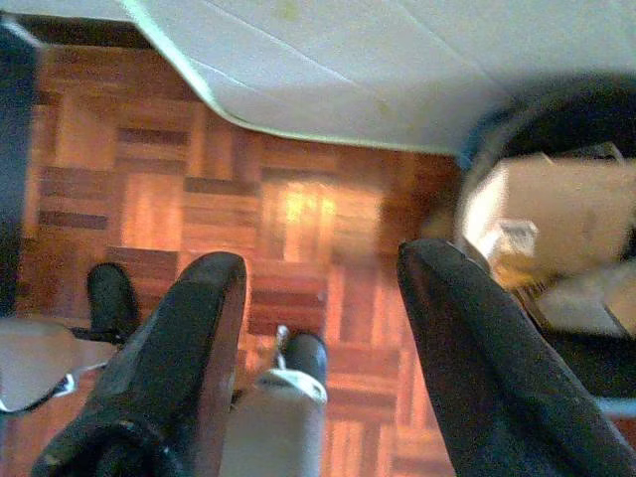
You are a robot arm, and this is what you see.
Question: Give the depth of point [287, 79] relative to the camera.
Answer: 17.6 in.

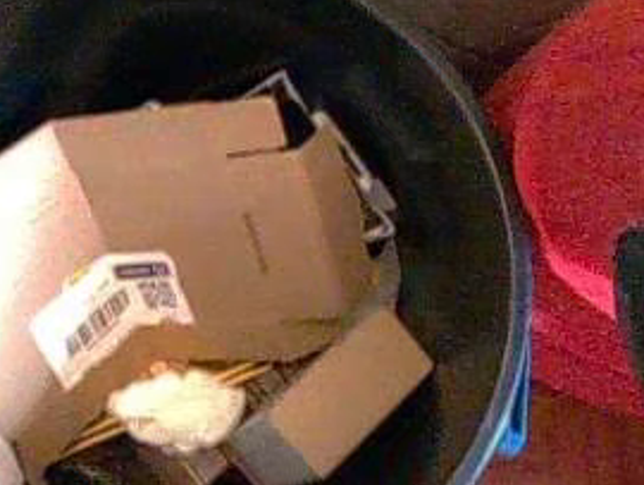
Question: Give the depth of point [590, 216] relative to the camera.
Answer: 13.7 in.

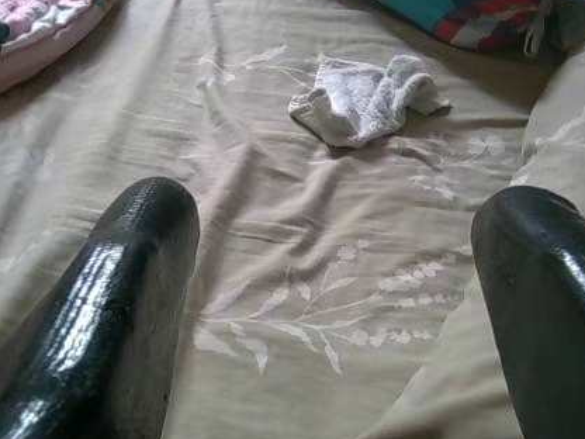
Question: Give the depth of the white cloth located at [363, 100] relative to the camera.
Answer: 25.8 in.

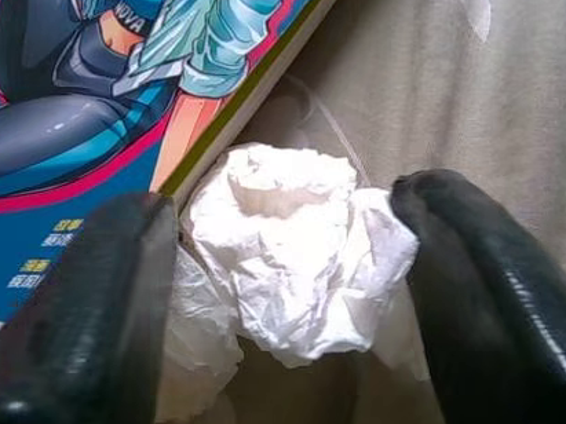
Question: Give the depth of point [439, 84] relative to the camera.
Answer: 5.5 in.

